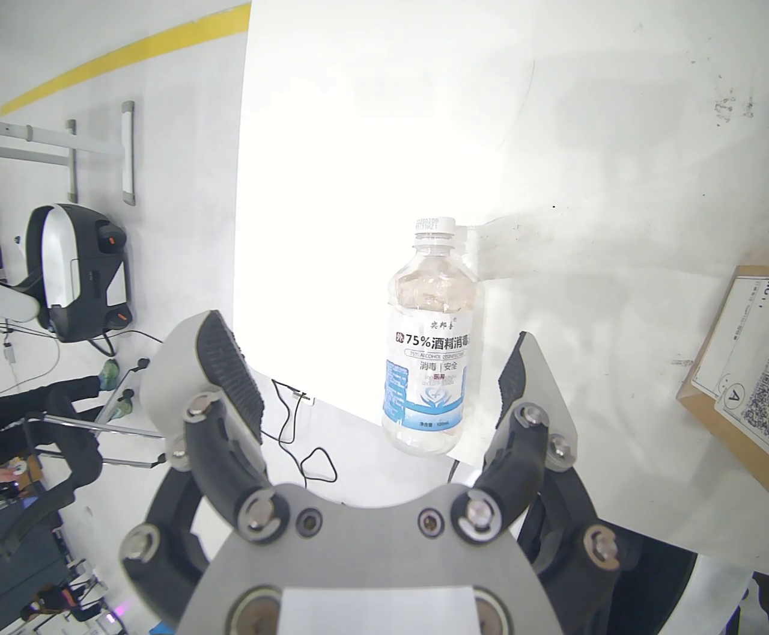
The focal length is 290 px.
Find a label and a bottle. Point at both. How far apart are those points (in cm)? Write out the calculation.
Label: at (428, 344), depth ≈ 20.1 cm
Bottle: at (431, 294), depth ≈ 19.6 cm
Difference in the image plane ≈ 3.5 cm
Depth difference = 20.1 - 19.6 = 0.5 cm
Distance = √(difference in the image plane² + depth difference²) = √(3.5² + 0.5²) = 3.5 cm
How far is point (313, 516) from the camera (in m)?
0.06
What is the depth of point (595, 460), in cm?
22.1
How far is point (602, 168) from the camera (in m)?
0.19
